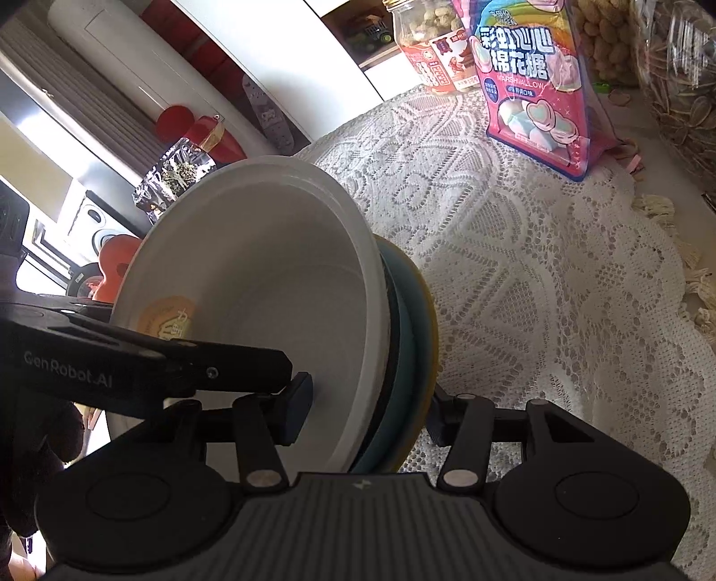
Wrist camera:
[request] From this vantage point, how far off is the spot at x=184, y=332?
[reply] roughly 6.0 inches
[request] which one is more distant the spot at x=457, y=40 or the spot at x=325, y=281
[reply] the spot at x=457, y=40
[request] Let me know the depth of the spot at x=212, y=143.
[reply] roughly 48.5 inches
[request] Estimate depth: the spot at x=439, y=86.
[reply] roughly 13.0 inches
